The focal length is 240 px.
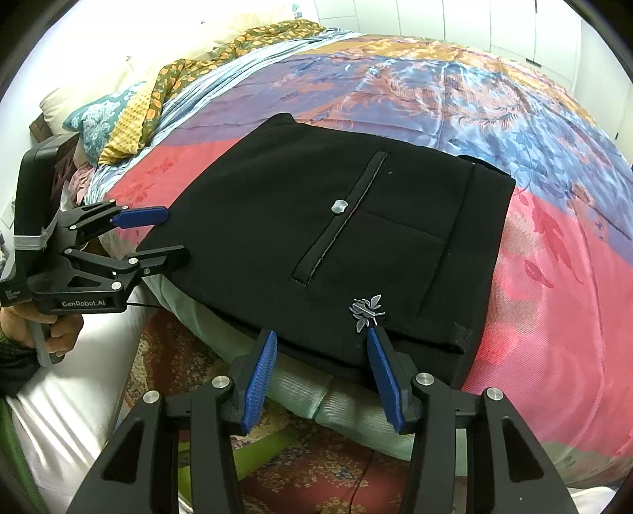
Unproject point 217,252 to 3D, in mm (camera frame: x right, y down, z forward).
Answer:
(-74, -14, 165)

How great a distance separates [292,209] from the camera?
0.17m

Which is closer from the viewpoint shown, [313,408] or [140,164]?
[313,408]

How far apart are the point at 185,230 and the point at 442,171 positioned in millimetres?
212

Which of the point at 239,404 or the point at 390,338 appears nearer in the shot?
the point at 239,404

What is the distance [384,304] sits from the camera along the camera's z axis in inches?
4.87

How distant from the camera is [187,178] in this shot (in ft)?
1.04

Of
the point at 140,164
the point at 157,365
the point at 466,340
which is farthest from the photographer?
the point at 157,365

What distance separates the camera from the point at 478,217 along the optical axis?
12.6 cm

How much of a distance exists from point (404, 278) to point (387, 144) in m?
0.12

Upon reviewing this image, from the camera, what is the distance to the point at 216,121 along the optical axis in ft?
1.44

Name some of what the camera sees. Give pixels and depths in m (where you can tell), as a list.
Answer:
- small silver ornament [365, 310]: 0.125 m
- floral cloth [158, 87]

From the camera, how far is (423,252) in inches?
5.09

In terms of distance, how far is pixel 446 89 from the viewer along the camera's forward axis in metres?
0.35

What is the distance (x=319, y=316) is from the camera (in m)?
0.13

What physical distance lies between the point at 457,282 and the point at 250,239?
13.4 centimetres

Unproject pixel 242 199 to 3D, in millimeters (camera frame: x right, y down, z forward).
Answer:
(-64, -59, 188)

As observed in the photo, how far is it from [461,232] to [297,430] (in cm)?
58.5
